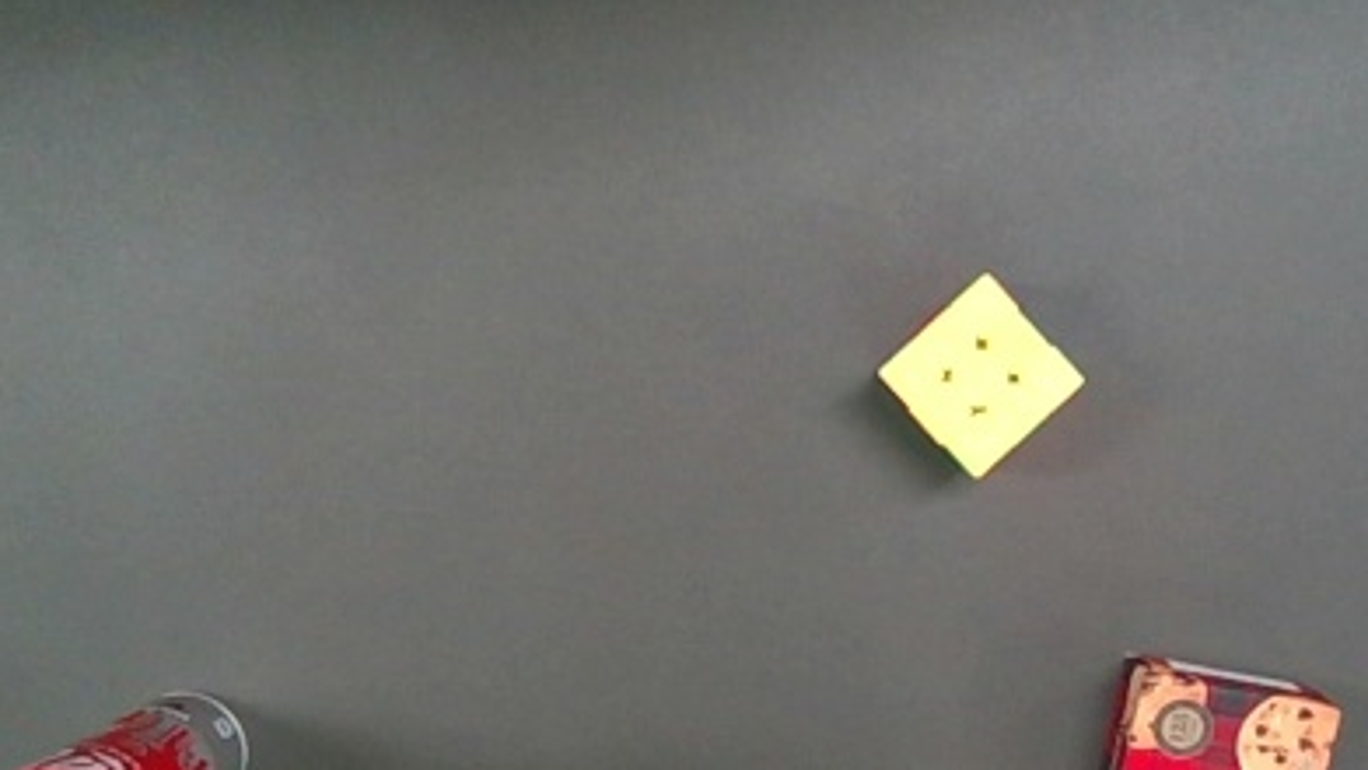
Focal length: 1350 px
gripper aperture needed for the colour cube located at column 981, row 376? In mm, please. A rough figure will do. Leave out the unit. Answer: 57
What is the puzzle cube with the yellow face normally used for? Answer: It is twisted and turned as a puzzle until each face shows a single colour.
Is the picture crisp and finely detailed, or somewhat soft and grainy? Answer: Somewhat soft and grainy
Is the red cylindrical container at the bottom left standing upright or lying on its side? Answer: Lying on its side
